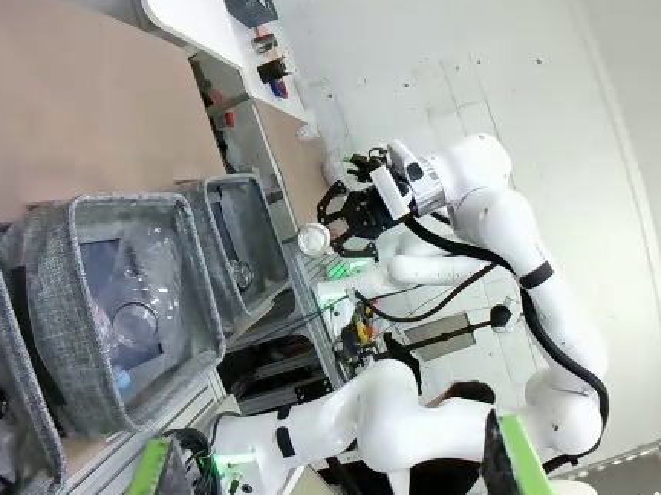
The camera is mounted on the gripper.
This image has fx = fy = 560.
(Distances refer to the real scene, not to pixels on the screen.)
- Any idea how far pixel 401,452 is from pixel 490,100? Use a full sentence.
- Measured in 3D, the distance from pixel 401,452 to pixel 490,100 is 2.95 metres.
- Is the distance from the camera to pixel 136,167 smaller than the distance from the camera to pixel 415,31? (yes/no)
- Yes
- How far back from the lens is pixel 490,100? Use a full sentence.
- From the viewpoint of this photo, pixel 490,100 is 3.34 metres away.
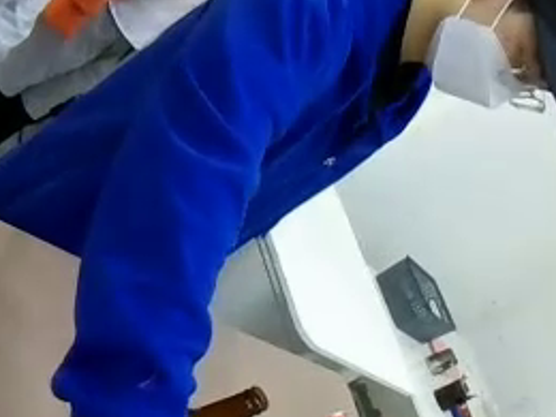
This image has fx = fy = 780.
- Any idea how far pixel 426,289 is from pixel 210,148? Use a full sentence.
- Measured in 3D, the distance from pixel 426,289 to pixel 210,148 is 1.91 metres.
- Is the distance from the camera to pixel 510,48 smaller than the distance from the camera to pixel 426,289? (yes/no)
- Yes
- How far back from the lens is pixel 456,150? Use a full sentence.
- From the viewpoint of this photo, pixel 456,150 is 2.88 metres away.
